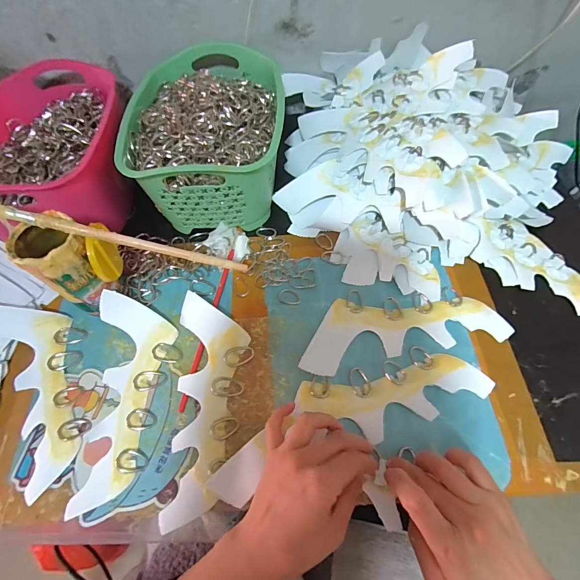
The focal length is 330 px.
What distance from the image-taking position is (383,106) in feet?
1.542

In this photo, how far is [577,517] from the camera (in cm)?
88.9

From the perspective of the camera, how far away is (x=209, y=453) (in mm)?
329

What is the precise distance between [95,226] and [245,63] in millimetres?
330

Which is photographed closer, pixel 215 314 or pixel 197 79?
pixel 215 314

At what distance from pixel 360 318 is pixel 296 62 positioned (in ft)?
1.425

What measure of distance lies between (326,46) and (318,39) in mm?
16

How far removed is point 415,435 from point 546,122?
423 millimetres

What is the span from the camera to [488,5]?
47.5 cm

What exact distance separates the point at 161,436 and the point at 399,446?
0.242 metres

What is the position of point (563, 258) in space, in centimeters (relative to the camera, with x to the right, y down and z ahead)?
(34.4, -4.0, 41.6)

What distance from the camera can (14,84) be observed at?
1.557 ft

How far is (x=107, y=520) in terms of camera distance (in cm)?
30.8

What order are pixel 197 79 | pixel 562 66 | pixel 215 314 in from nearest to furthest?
pixel 215 314, pixel 197 79, pixel 562 66

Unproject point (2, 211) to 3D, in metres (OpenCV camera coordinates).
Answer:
(-0.266, -0.073, 0.306)

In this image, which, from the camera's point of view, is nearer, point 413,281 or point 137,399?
point 137,399

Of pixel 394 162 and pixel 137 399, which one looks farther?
pixel 394 162

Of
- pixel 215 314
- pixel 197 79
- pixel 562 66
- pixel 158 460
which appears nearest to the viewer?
pixel 158 460

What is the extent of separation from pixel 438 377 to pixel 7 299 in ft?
1.721

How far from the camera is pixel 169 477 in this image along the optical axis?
1.067 ft

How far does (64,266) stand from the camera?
32.7 cm

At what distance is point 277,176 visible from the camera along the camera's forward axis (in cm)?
50.2

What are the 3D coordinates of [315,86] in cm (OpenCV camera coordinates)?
(4.2, -33.8, 54.8)
